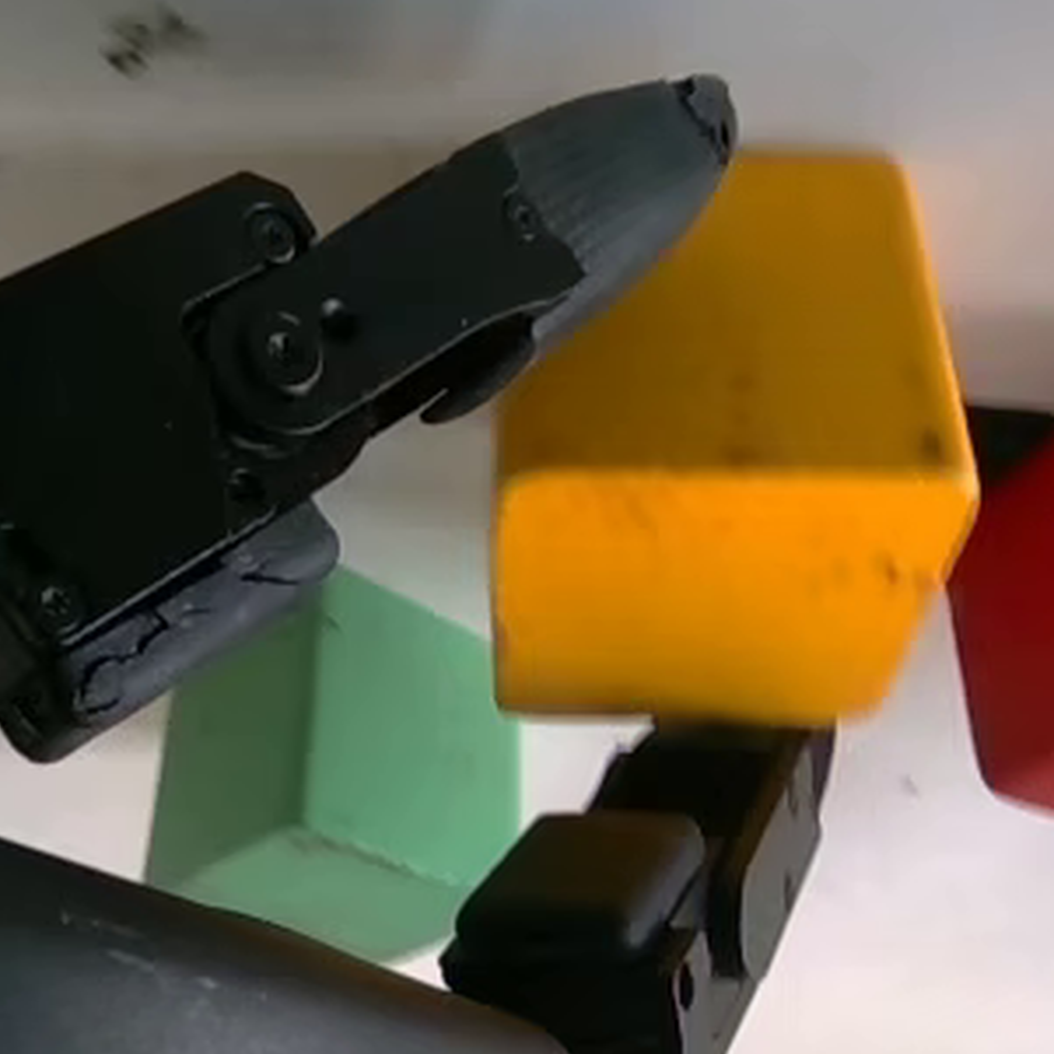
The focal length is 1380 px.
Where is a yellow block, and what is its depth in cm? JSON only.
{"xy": [733, 435], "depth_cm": 14.0}
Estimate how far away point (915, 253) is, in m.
0.15
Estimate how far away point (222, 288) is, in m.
0.09
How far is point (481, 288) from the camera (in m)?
0.10
